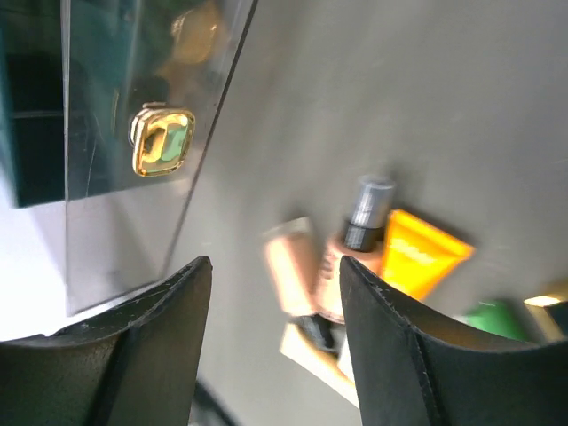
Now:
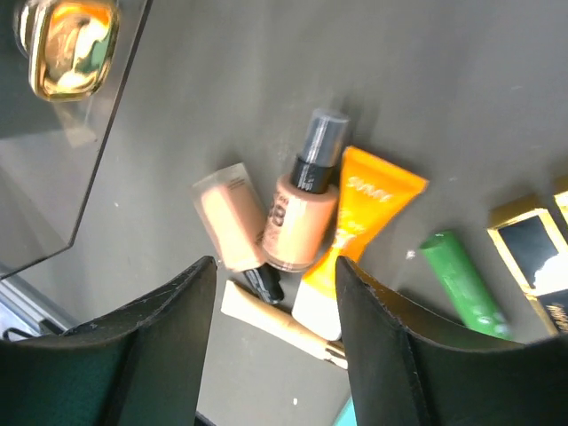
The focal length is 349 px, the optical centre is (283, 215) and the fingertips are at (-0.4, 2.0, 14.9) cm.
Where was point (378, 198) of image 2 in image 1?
[421, 261]
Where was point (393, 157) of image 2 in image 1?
[440, 222]
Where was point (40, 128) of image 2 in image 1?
[148, 182]
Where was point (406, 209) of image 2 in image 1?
[454, 273]
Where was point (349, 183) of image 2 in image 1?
[392, 244]
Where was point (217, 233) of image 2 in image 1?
[278, 280]
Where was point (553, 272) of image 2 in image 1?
out of view
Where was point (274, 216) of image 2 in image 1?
[322, 269]
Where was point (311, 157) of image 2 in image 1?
[356, 219]
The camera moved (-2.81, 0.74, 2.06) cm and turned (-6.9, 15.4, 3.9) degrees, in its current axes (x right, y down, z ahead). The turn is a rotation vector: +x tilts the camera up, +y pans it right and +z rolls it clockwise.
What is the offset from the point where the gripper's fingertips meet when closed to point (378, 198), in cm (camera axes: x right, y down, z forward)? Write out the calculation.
Same point in image 1: (421, 261)
Lens distortion: small
With the camera's turn undone = (421, 261) rotated by (6.9, -15.4, -3.9) degrees = (321, 211)
Shift in x = 321 - 378 = -57 px
Pixels from centre = 321 - 283 = 38 px
Depth = (focal length * move right - pixels from centre * move ahead) / shift = (349 * (-2.81) - 38 * 2.06) / (-57) = (-980.69 - 78.28) / (-57) = -1058.97 / (-57) = 18.6 cm
Right of the camera = (x - centre x) * depth / focal length = (378 - 283) * 18.6 / 349 = 5.1 cm
Down from the camera = (y - centre y) * depth / focal length = (198 - 215) * 18.6 / 349 = -0.9 cm
Offset = (right, down, depth) - fingertips = (5.1, -0.9, 18.6) - (-0.4, 2.0, 14.9) = (5.5, -2.9, 3.7) cm
Would closing now pinch that exact spot? no
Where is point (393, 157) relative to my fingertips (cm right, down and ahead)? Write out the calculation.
Same point in image 1: (440, 222)
Lens distortion: small
With the camera's turn undone = (440, 222) rotated by (6.9, -15.4, -3.9) degrees = (336, 174)
Shift in x = 336 - 393 = -57 px
Pixels from centre = 336 - 283 = 53 px
Depth = (focal length * move right - pixels from centre * move ahead) / shift = (349 * (-2.81) - 53 * 2.06) / (-57) = (-980.69 - 109.18) / (-57) = -1089.87 / (-57) = 19.1 cm
Right of the camera = (x - centre x) * depth / focal length = (393 - 283) * 19.1 / 349 = 6.0 cm
Down from the camera = (y - centre y) * depth / focal length = (157 - 215) * 19.1 / 349 = -3.2 cm
Offset = (right, down, depth) - fingertips = (6.0, -3.2, 19.1) - (-0.4, 2.0, 14.9) = (6.4, -5.2, 4.2) cm
Would closing now pinch that exact spot? no
